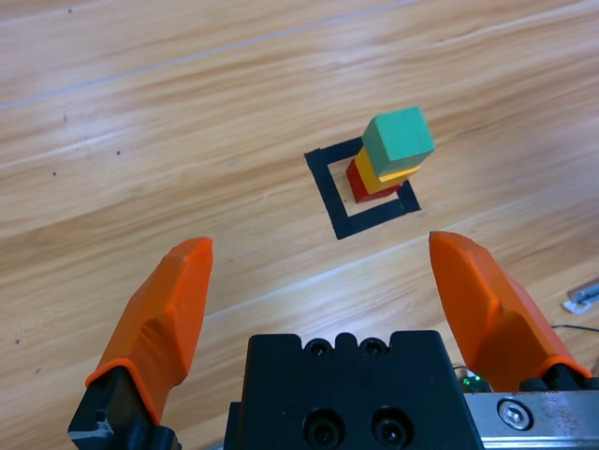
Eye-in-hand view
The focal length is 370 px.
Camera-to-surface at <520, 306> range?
9.6 centimetres
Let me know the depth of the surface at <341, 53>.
44.1 centimetres
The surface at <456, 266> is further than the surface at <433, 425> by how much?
5.6 centimetres
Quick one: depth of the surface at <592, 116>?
45.6 centimetres
